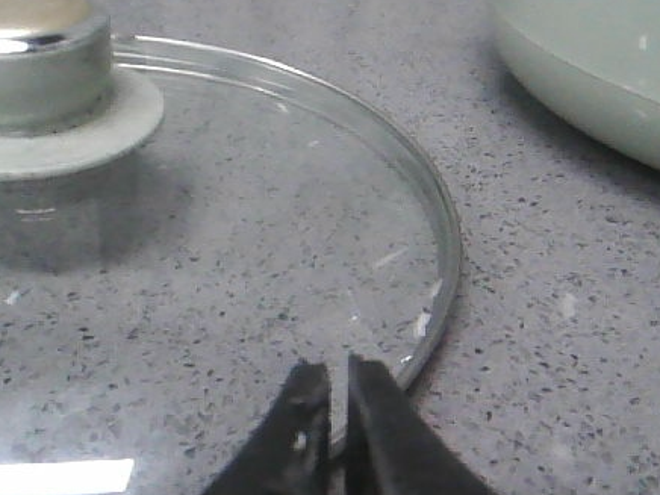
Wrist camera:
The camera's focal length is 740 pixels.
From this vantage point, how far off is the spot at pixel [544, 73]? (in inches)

around 10.6in

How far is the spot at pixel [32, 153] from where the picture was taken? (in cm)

around 18.5cm

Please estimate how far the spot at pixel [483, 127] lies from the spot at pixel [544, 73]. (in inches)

around 1.5in

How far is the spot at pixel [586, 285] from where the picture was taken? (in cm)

around 22.2cm

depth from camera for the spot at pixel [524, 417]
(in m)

around 0.178m

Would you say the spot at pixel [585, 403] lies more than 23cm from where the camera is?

no

